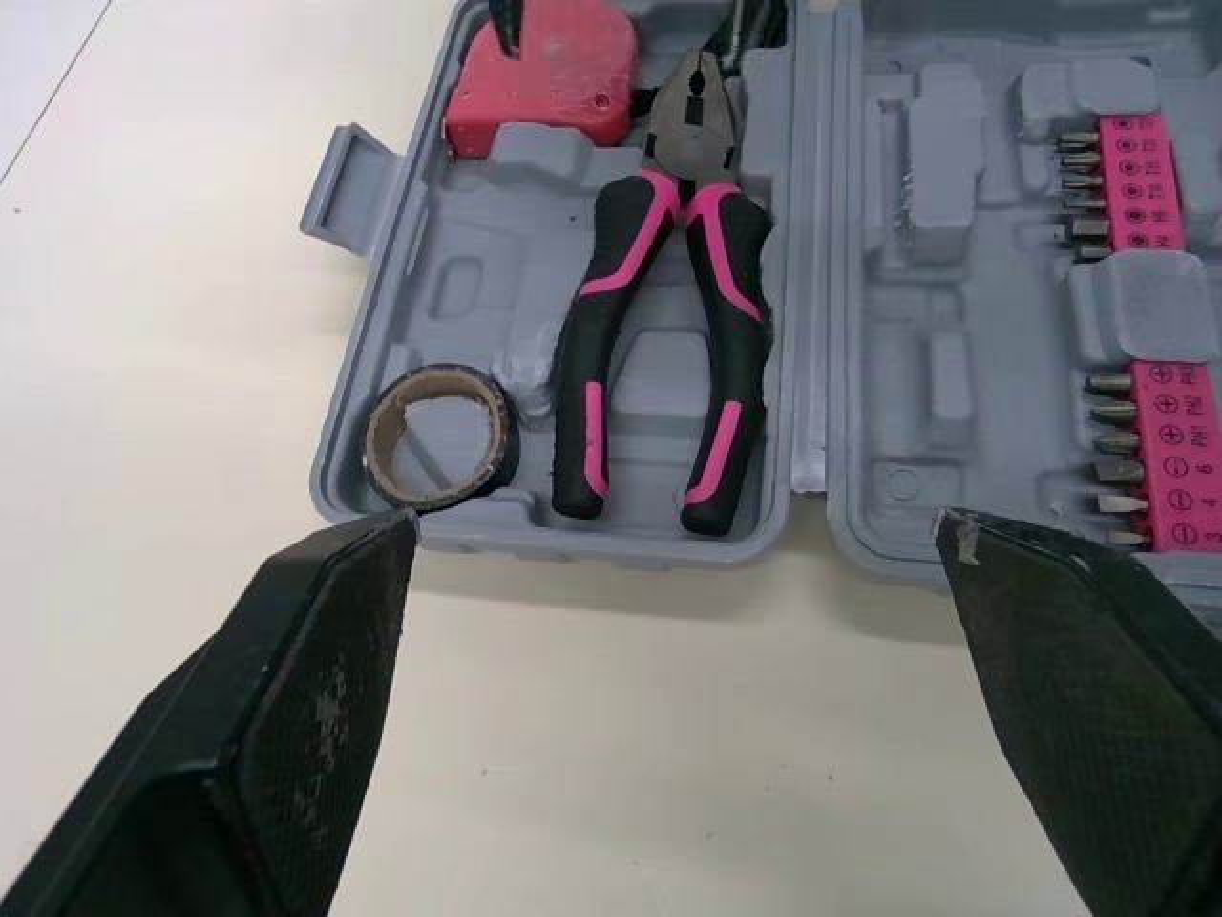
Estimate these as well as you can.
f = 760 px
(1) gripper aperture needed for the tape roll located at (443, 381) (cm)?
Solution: 4.0 cm
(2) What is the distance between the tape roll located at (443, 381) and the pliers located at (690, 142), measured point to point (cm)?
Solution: 10.1 cm
